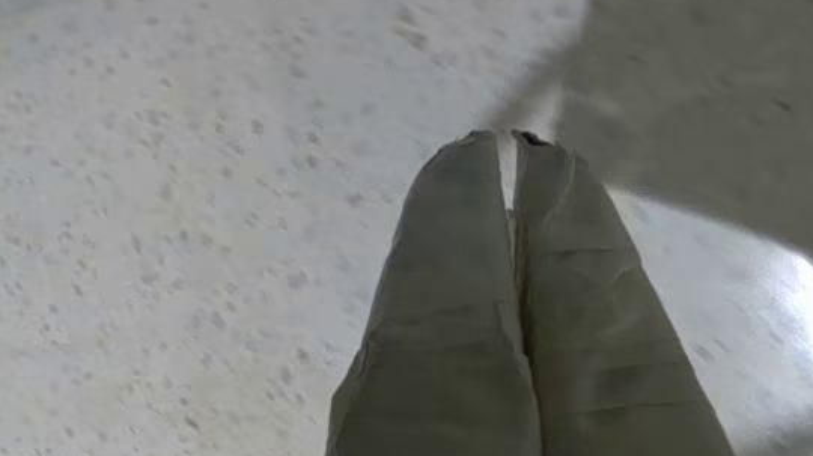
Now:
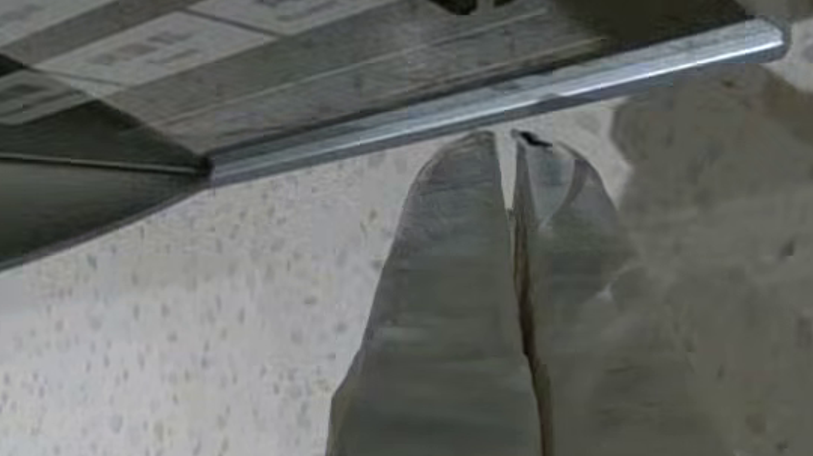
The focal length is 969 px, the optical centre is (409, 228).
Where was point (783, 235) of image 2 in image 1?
out of view
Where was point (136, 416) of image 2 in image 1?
[128, 108]
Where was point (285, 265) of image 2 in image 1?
out of view
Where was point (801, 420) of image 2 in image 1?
out of view
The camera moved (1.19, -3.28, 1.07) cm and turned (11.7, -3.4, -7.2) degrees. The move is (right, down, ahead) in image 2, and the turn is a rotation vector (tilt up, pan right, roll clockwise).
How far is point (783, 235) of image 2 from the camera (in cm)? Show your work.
Same point in image 1: out of view, so can't triangulate
Estimated depth ~ 14.6 cm
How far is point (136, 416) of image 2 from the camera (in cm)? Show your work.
Same point in image 1: (128, 108)
Lens distortion: small
Corrected for the turn = (128, 108) rotated by (-11.7, 3.4, 7.2) degrees = (196, 277)
Shift in y = 277 - 416 = -139 px
Pixels from centre = 277 - 228 = 49 px
Depth = (focal length * move down - pixels from centre * move ahead) / shift = (969 * (-3.28) - 49 * 1.07) / (-139) = (-3178.32 - 52.43) / (-139) = -3230.75 / (-139) = 23.2 cm
